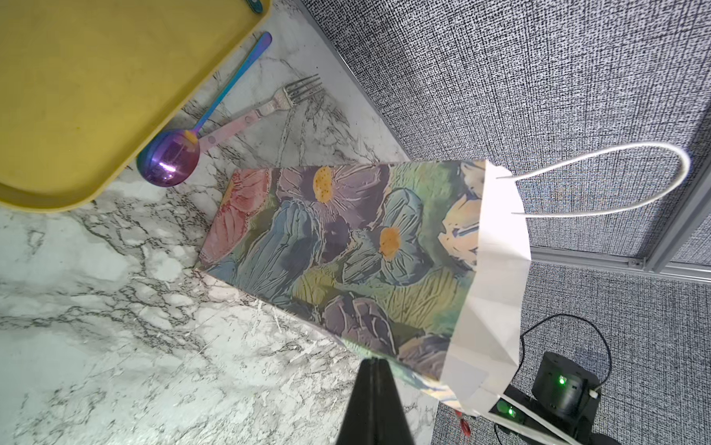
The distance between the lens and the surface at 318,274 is seventeen centimetres.
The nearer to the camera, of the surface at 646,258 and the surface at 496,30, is the surface at 496,30.
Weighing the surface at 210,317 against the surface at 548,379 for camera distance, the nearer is the surface at 210,317.
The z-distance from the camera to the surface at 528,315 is eighty-one centimetres.
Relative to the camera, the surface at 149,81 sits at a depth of twenty-four centimetres.
